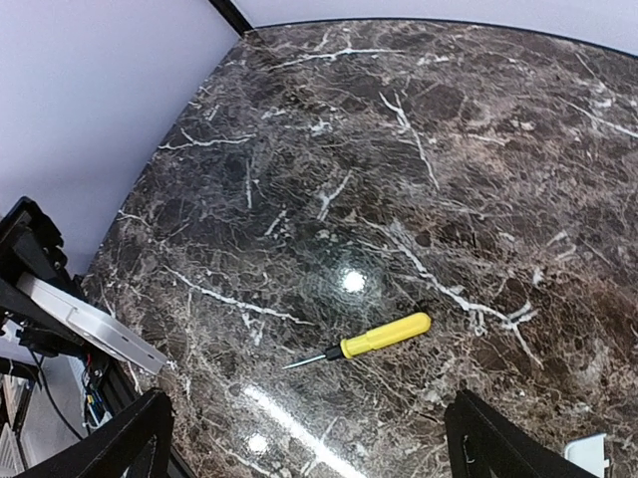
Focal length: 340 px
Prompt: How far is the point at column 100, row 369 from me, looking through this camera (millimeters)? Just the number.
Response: 475

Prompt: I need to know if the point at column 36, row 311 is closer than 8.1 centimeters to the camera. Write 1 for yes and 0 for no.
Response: 0

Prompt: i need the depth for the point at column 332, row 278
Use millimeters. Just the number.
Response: 349

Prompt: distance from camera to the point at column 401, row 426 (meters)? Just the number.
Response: 0.258

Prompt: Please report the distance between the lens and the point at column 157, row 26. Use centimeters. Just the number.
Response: 59.7

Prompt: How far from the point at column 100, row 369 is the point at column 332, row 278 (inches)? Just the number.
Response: 17.2

